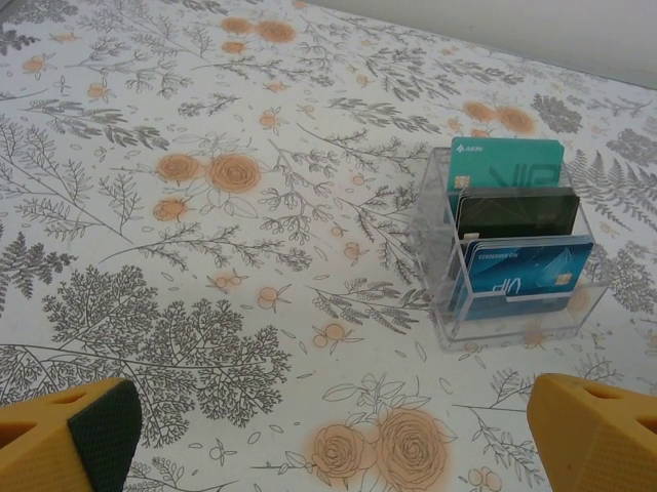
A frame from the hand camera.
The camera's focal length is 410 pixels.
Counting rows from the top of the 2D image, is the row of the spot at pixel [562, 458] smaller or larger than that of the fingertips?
The row number is larger for the spot at pixel [562, 458].
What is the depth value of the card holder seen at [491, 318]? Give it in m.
Roughly 0.264 metres.
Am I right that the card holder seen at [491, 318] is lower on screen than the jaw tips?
No.
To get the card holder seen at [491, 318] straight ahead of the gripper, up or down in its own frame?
Go down.
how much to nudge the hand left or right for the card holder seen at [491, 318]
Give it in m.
0.106 metres to the right, roughly.
